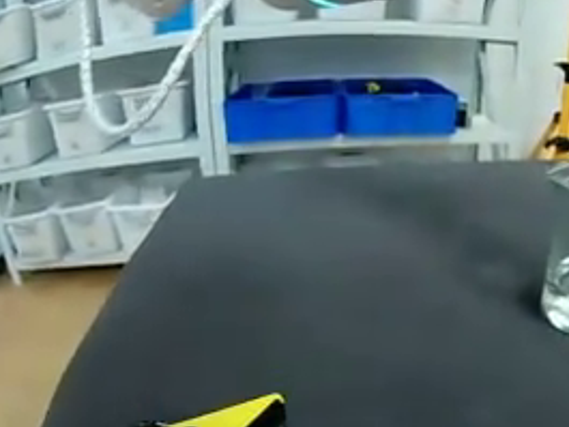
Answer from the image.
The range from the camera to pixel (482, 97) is 2.0 meters.
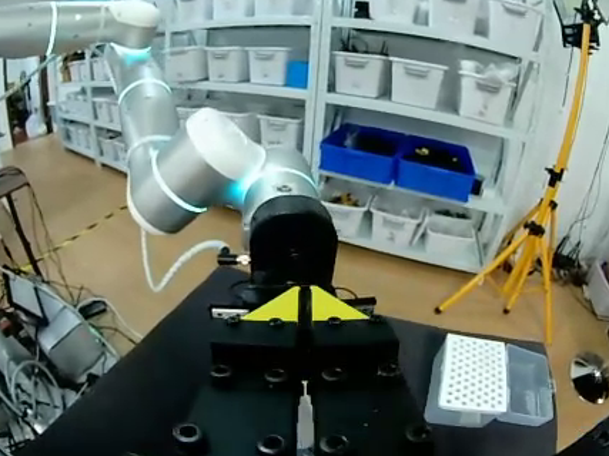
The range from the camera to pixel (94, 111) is 2.4 meters.
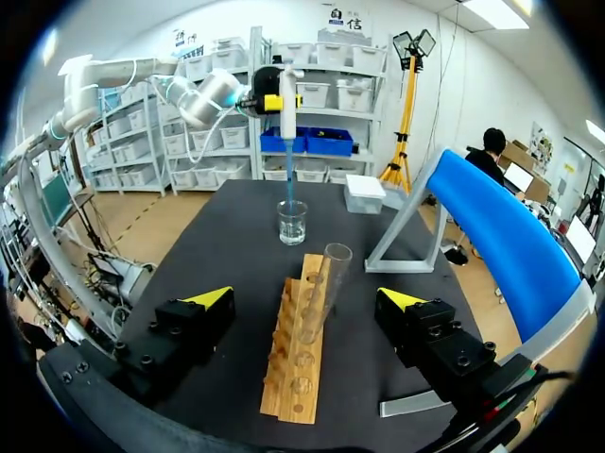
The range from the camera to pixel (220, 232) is 0.5 meters.
